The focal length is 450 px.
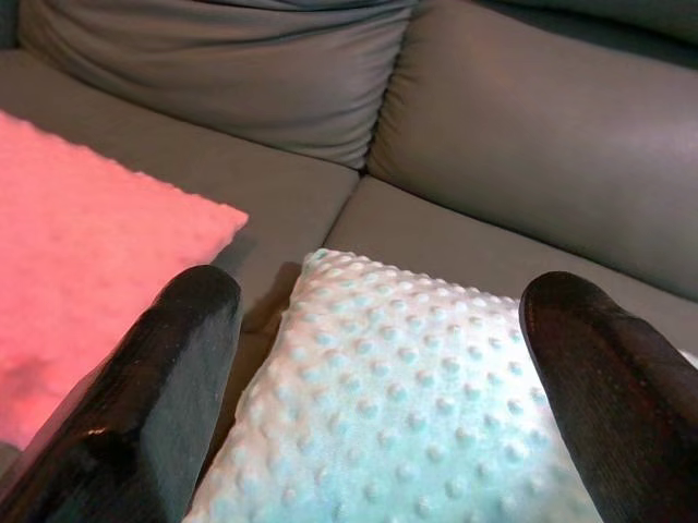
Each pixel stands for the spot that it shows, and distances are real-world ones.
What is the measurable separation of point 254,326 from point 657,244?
50.2cm

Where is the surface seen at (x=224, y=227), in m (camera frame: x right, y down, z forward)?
(-0.121, -0.033, 0.414)

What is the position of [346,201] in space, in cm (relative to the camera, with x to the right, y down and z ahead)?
(-1.0, -8.2, 59.3)

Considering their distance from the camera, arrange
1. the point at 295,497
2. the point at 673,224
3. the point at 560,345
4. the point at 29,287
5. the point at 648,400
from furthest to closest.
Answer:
the point at 673,224 → the point at 29,287 → the point at 295,497 → the point at 560,345 → the point at 648,400

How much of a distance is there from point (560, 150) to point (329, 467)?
469mm

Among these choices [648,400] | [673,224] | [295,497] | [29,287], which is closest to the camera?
[648,400]

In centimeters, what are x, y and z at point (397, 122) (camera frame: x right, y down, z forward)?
(6.0, -19.0, 60.3)

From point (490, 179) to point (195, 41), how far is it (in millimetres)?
412

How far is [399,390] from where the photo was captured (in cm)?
27.7

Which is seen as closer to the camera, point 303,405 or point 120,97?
point 303,405

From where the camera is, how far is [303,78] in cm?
57.7

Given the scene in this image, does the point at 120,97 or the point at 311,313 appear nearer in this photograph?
the point at 311,313

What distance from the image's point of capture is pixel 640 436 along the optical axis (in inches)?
2.52

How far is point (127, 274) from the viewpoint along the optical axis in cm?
32.5

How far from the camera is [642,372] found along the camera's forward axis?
6.5 cm

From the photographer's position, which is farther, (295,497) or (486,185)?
(486,185)

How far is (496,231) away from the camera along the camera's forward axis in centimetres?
59.2

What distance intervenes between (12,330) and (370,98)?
48.1 cm

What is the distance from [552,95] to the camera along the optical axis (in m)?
0.537

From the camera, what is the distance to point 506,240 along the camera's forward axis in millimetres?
581

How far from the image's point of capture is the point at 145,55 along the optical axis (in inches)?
22.26

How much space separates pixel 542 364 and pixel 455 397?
194mm

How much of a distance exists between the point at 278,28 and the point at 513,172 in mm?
346
